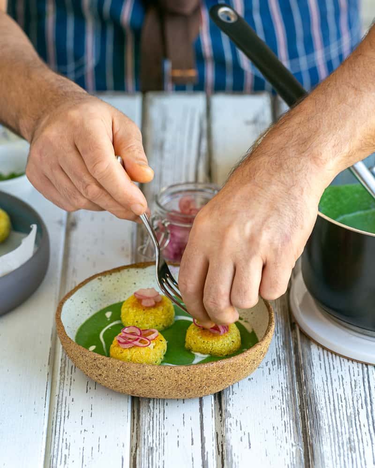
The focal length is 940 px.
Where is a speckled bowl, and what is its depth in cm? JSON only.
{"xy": [147, 373], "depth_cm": 71.7}
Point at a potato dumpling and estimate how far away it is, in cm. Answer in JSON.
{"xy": [140, 352], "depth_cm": 74.8}
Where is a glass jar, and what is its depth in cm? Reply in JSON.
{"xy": [177, 216], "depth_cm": 91.1}
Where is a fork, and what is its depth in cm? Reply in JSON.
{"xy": [161, 262], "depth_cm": 82.3}
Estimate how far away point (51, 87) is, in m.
0.886
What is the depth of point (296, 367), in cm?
79.5
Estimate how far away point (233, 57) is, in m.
1.247
